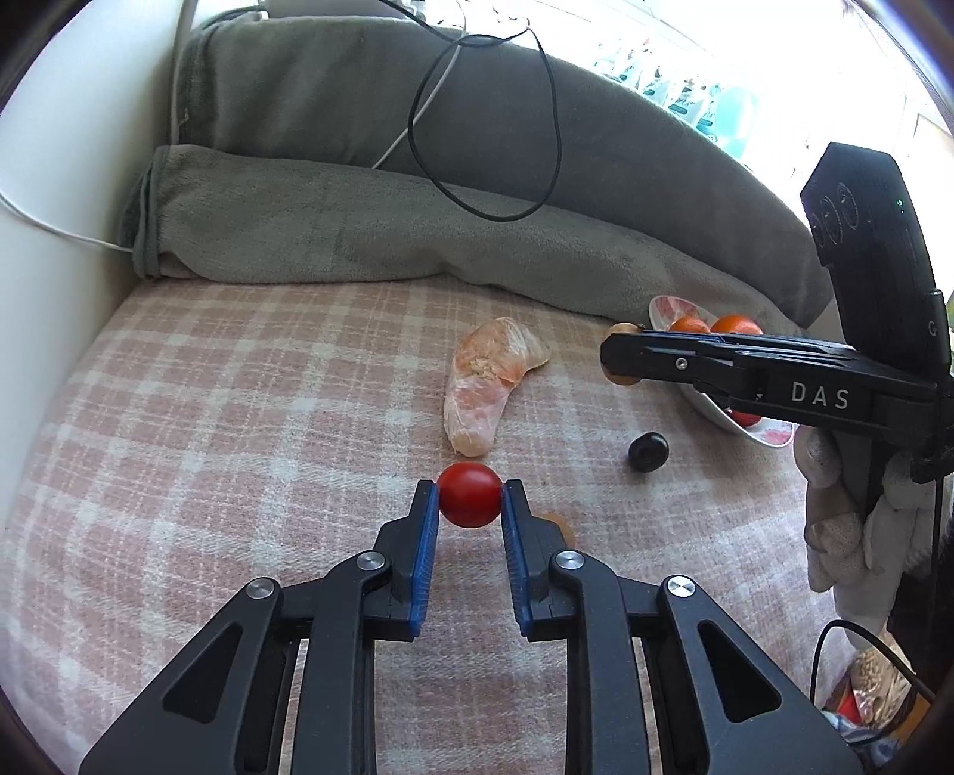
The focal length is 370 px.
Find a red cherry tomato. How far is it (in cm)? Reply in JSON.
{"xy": [470, 502], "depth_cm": 12.2}
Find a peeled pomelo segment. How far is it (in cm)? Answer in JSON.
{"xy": [486, 382], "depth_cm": 18.6}
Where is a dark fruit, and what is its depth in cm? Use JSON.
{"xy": [649, 452], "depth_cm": 18.6}
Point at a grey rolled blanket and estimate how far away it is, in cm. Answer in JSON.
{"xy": [370, 227], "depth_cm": 22.5}
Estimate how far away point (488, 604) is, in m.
0.127
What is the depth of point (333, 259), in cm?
22.7
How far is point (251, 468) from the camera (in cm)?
13.7
